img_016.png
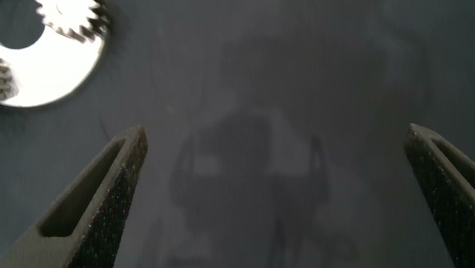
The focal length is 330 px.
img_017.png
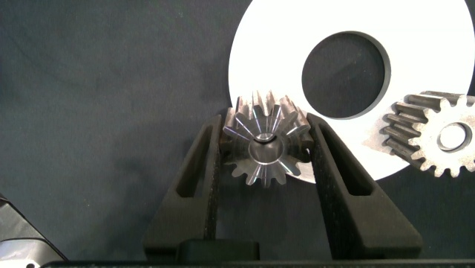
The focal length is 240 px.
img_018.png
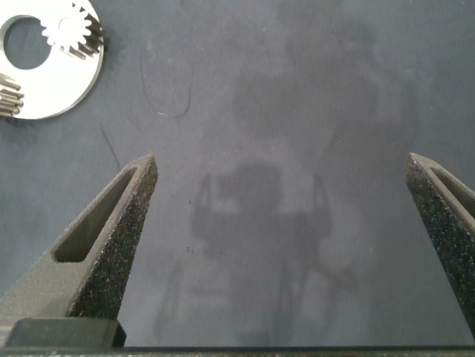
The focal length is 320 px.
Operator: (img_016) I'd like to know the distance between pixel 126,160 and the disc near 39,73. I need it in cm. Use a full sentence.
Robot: As the crow flies, pixel 126,160 to the disc near 39,73 is 21.3 cm.
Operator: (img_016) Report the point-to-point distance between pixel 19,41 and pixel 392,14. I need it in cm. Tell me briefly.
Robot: As the crow flies, pixel 19,41 to pixel 392,14 is 30.4 cm.
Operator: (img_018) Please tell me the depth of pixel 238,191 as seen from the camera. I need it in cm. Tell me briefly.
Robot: The distance from the camera to pixel 238,191 is 30.8 cm.
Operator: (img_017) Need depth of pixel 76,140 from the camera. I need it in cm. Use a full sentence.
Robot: As far as I can tell, pixel 76,140 is 17.3 cm from the camera.
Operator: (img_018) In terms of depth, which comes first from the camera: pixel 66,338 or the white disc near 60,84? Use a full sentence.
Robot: From the camera's viewpoint, the closer of pixel 66,338 and the white disc near 60,84 is pixel 66,338.
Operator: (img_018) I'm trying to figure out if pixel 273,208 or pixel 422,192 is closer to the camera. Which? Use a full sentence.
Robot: Measured from the camera, the closer of pixel 273,208 and pixel 422,192 is pixel 422,192.
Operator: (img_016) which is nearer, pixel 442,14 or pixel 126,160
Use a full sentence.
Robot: Between pixel 442,14 and pixel 126,160, the one closer to the camera is pixel 126,160.
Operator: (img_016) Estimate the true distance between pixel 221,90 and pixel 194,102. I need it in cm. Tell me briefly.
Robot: Between pixel 221,90 and pixel 194,102, the distance is 2.4 cm.
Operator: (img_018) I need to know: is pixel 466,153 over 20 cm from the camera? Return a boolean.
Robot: true
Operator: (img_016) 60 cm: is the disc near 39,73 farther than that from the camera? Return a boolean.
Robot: false
